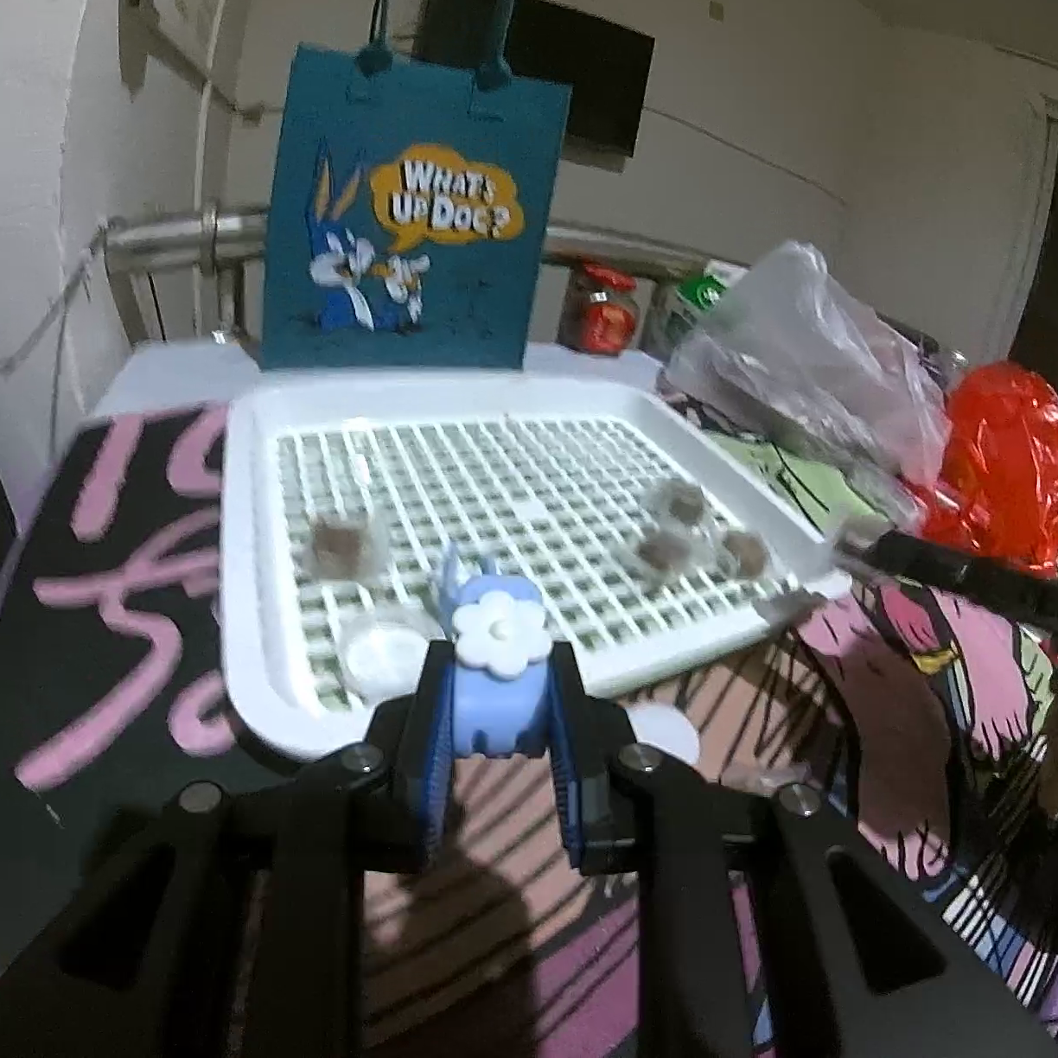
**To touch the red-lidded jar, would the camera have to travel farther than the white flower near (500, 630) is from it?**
Yes

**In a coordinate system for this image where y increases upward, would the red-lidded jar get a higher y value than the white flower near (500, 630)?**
Yes

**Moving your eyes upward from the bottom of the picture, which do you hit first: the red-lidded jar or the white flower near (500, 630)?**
The white flower

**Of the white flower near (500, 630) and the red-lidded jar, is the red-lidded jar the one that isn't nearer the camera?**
Yes

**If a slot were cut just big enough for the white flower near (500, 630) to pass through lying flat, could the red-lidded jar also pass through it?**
No

